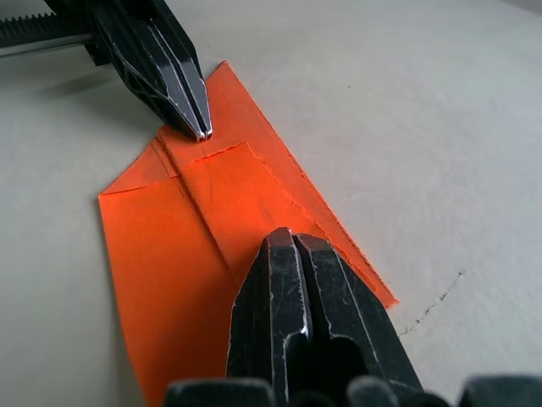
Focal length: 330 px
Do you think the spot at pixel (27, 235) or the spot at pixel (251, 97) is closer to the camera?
spot at pixel (27, 235)
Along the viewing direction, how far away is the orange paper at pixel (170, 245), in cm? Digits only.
10.4
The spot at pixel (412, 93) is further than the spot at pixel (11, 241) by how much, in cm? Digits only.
5.6
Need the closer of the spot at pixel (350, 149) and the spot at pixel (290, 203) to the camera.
spot at pixel (290, 203)
